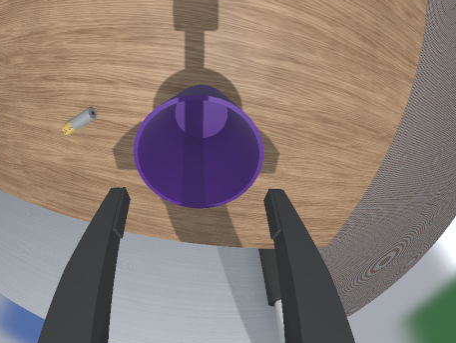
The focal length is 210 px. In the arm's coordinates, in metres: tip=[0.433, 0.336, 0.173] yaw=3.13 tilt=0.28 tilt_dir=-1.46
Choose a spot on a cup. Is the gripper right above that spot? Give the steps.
Cup: pixel (199, 149)
Spot straight below the gripper: (201, 127)
Gap right in the picture ≈ -0.002 m
Gap up in the picture ≈ -0.016 m
Picture right, in the arm's axes = (cos(yaw), sin(yaw)) = (cos(3.13), sin(3.13)) = (-1.000, 0.012)
Picture up, in the arm's axes = (-sin(yaw), cos(yaw)) = (-0.012, -1.000)
Move = gap right × picture right + gap up × picture up = -0.002 × (-1.000, 0.012) + (-0.016) × (-0.012, -1.000) = (0.002, 0.016) m
Target = tip + move = (0.433, 0.336) + (0.002, 0.016) = (0.435, 0.352) m
Distance to move = √(0.002² + 0.016²) = 0.016 m
Lined up (within 0.02 m)? 0.016 < 0.02, so yes
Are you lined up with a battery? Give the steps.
Battery: pixel (79, 121)
Spot straight below the gripper: (201, 127)
Gap right in the picture ≈ -0.140 m
Gap up in the picture ≈ 0.009 m
Picture right, in the arm's axes = (cos(yaw), sin(yaw)) = (cos(3.13), sin(3.13)) = (-1.000, 0.012)
Picture up, in the arm's axes = (-sin(yaw), cos(yaw)) = (-0.012, -1.000)
Move = gap right × picture right + gap up × picture up = -0.140 × (-1.000, 0.012) + 0.009 × (-0.012, -1.000) = (0.140, -0.011) m
Target = tip + move = (0.433, 0.336) + (0.140, -0.011) = (0.573, 0.325) m
Distance to move = √(0.140² + (-0.011)²) = 0.140 m
Lined up (within 0.02 m)? 0.140 ≥ 0.02, so no
